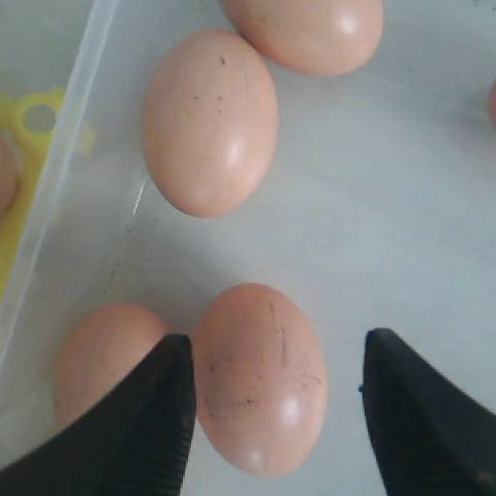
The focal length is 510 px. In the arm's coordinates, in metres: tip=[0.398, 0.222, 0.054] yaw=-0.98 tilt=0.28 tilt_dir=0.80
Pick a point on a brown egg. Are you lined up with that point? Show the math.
Brown egg: pixel (259, 369)
Where the gripper would land: (280, 332)
Error right in the image ~ -0.006 m
Error up in the image ~ -0.009 m
Image right, in the arm's axes = (cos(yaw), sin(yaw)) = (cos(-0.98), sin(-0.98)) = (0.557, -0.830)
Image up, in the arm's axes = (-sin(yaw), cos(yaw)) = (0.830, 0.557)
Move = error right * image right + error up * image up = -0.006 * (0.557, -0.830) + (-0.009) * (0.830, 0.557) = (-0.011, 0.000) m
New position = tip + move = (0.398, 0.222) + (-0.011, 0.000) = (0.387, 0.222) m
Length of the move = sqrt((-0.011)**2 + 0.000**2) = 0.011 m
Lined up (within 0.02 m)? 0.011 < 0.02, so yes
